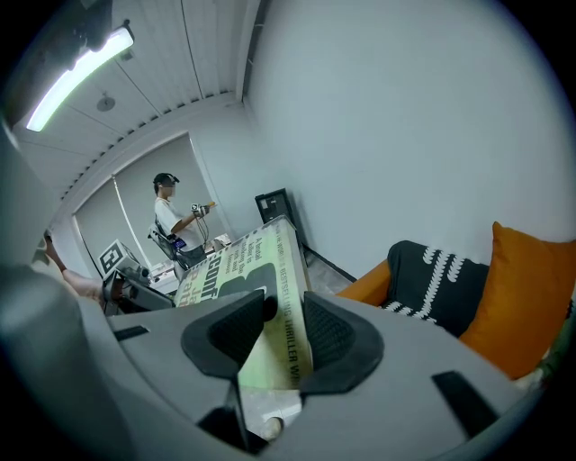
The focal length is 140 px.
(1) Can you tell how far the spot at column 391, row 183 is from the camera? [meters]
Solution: 0.435 meters
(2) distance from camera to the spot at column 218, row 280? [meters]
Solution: 0.154 meters
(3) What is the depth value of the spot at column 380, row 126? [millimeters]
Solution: 365 millimeters
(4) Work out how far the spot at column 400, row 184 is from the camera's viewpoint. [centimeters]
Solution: 40.2 centimeters
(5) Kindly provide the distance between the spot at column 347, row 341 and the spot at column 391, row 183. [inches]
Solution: 22.9 inches
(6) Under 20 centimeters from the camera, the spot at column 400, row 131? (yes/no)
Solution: no
